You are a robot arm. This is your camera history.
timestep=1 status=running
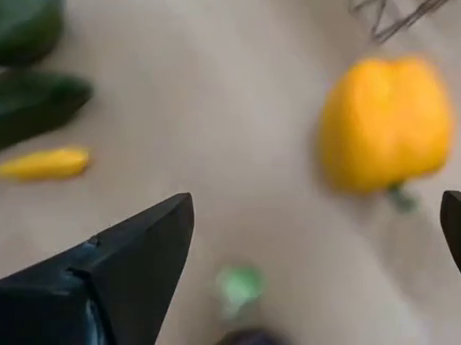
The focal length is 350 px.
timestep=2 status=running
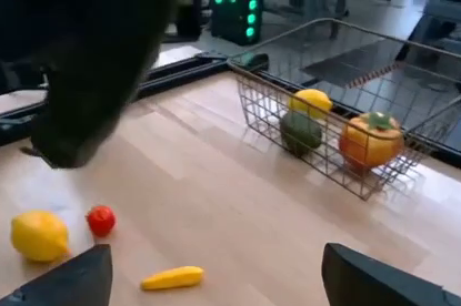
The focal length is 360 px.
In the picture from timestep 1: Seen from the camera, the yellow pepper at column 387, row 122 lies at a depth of 18.4 centimetres.
